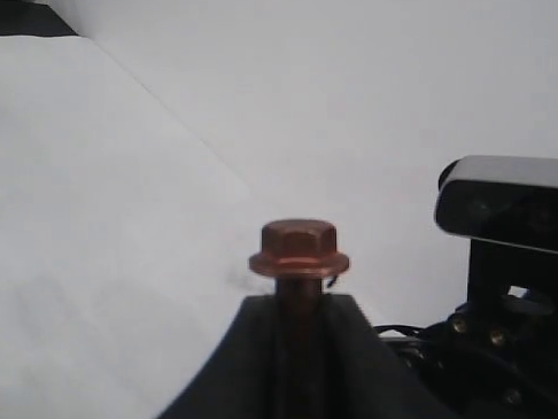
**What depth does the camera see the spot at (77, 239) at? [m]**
0.47 meters

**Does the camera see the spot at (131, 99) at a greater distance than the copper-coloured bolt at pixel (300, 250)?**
yes

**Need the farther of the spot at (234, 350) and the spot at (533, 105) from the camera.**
the spot at (533, 105)

